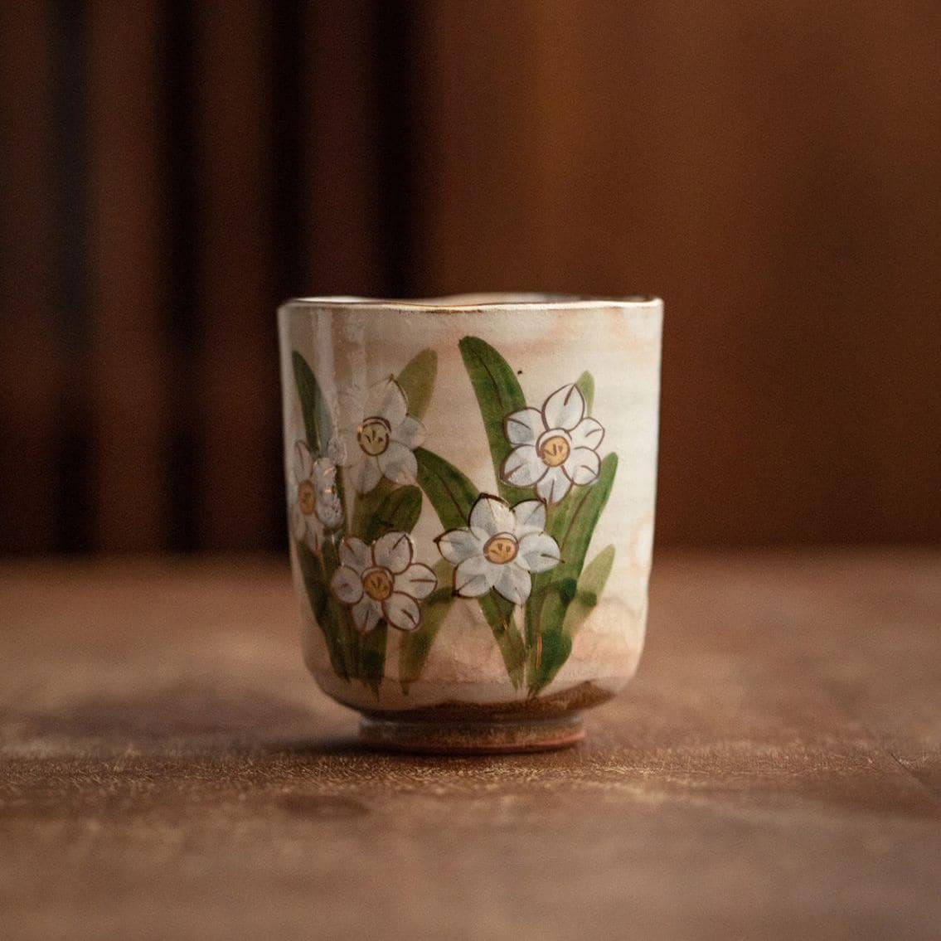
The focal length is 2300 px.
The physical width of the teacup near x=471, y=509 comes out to 0.070 m.
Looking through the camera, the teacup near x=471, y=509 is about 0.439 m away.
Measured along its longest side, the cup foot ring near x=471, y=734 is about 0.044 m.
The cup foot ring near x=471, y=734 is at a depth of 0.454 m.
